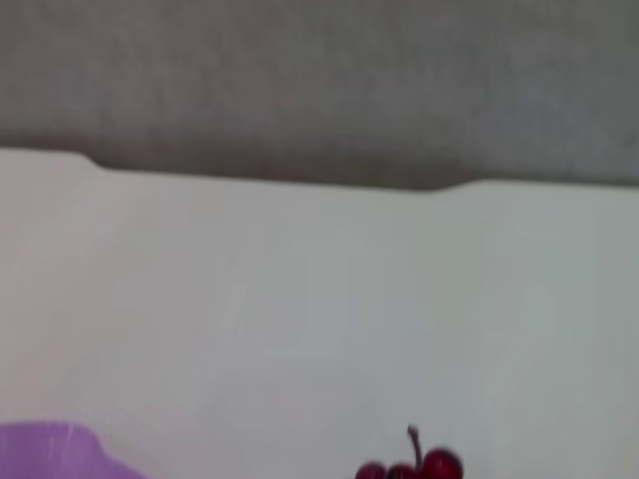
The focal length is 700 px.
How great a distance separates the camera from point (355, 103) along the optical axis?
61.0 centimetres

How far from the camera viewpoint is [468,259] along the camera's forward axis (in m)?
0.521

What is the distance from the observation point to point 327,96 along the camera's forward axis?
2.021ft

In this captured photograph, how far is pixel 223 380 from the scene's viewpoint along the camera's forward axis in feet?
1.499

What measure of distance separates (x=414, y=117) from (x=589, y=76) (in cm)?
14.4

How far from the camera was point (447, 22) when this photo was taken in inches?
21.02

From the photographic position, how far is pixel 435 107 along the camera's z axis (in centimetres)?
58.4

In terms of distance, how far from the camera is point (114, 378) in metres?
0.471

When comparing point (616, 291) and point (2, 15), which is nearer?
point (616, 291)

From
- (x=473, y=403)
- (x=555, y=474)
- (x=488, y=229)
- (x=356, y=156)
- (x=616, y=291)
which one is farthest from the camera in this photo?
(x=356, y=156)

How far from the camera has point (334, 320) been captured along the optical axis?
1.600 ft

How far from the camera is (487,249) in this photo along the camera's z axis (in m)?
0.526

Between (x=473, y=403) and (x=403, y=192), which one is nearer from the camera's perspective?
(x=473, y=403)

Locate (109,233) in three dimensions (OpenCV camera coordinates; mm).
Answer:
(-180, -5, 609)

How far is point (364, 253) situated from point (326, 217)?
61mm

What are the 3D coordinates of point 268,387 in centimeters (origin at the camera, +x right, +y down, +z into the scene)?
(-3.2, 9.4, 44.7)

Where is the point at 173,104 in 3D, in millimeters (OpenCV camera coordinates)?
(-141, -131, 686)

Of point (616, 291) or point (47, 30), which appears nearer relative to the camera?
point (616, 291)

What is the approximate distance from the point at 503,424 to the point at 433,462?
10.9 centimetres

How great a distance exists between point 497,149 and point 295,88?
0.185 meters

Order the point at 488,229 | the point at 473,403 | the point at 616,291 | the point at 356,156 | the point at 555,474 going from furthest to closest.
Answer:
the point at 356,156 → the point at 488,229 → the point at 616,291 → the point at 473,403 → the point at 555,474

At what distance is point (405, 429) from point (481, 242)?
18.2cm

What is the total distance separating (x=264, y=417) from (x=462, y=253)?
0.199 m
